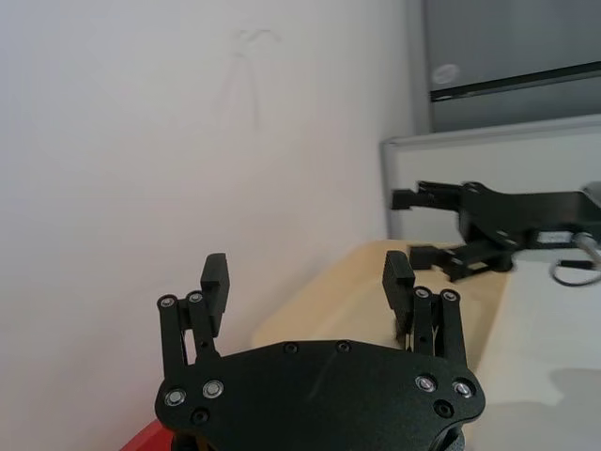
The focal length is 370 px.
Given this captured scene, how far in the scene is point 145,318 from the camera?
41.2cm

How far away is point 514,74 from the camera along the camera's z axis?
1018 millimetres

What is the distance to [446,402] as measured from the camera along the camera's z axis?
97 millimetres

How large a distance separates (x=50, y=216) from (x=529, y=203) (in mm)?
429

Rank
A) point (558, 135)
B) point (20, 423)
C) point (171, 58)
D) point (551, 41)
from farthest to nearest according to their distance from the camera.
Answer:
point (551, 41) → point (558, 135) → point (171, 58) → point (20, 423)

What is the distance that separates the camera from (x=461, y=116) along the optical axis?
1.125 m

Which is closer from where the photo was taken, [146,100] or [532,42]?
[146,100]

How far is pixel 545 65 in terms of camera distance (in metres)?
0.976

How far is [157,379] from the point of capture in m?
0.427

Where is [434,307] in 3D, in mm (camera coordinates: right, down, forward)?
(53, 31, 146)

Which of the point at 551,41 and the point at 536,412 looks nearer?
the point at 536,412

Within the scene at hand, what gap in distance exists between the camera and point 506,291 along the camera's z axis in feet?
1.788

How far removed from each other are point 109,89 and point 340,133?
47.4cm

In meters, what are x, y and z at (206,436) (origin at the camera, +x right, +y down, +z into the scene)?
(-0.023, 0.050, 0.089)

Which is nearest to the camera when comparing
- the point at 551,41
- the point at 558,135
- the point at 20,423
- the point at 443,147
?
the point at 20,423

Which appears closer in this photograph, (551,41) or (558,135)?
(558,135)

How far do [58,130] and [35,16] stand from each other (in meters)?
0.096

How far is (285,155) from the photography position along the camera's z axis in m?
0.609

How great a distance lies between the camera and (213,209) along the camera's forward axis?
48.9 centimetres

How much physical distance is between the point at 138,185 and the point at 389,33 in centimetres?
80.7

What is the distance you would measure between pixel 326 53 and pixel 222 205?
15.38 inches

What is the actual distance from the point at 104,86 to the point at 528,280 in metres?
0.662

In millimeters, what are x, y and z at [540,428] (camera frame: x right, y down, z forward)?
(228, 190, 349)
